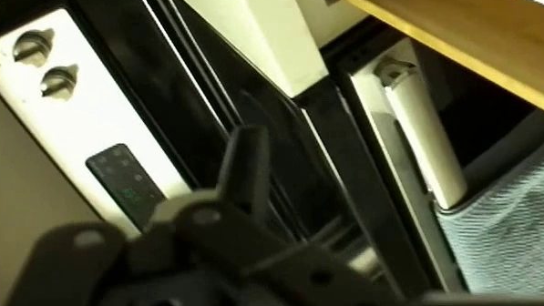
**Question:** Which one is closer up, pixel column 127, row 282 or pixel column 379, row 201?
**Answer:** pixel column 127, row 282

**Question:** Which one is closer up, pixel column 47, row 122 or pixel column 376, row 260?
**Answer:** pixel column 376, row 260

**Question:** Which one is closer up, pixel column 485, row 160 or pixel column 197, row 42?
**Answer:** pixel column 485, row 160

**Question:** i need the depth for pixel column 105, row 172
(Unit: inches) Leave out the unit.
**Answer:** 42.8

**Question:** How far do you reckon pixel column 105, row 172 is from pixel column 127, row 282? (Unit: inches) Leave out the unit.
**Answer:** 39.4

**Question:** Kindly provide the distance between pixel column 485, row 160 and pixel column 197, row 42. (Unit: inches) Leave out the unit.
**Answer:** 21.2

